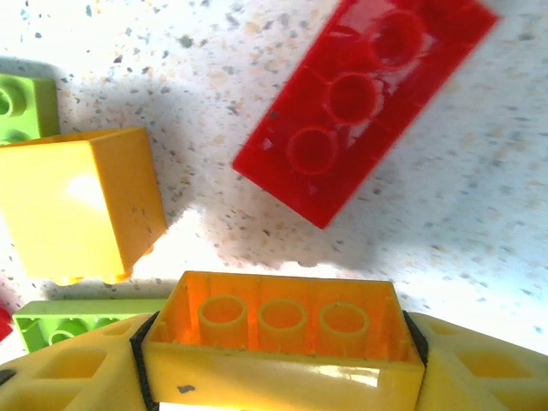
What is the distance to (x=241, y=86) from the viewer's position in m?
0.104

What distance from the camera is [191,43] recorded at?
0.101 metres

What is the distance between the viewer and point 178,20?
9.9 centimetres

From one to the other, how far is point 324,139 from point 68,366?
0.255 ft

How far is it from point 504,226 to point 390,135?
0.062 m

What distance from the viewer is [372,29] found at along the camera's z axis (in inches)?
3.01

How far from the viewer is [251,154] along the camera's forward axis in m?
0.088

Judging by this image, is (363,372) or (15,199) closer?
(363,372)

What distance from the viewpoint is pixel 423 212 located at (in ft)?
0.372

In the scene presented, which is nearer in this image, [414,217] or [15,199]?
[15,199]

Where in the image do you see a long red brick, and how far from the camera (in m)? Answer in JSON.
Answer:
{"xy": [369, 110], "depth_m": 0.082}

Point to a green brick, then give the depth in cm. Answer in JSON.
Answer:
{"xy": [68, 330], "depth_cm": 13.0}

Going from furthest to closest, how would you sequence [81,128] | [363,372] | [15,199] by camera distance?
[81,128], [15,199], [363,372]

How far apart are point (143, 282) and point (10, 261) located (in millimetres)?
56

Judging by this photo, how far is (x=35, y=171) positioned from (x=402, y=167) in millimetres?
106

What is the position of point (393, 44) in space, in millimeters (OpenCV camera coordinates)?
(27, -38, 77)

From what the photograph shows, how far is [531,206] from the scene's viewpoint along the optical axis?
0.110 meters

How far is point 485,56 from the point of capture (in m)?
0.096

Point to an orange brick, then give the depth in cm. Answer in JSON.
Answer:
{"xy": [283, 330], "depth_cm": 8.0}

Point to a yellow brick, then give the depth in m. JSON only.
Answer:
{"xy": [77, 205], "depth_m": 0.088}

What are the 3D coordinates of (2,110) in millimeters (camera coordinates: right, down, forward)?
(-84, -30, 102)
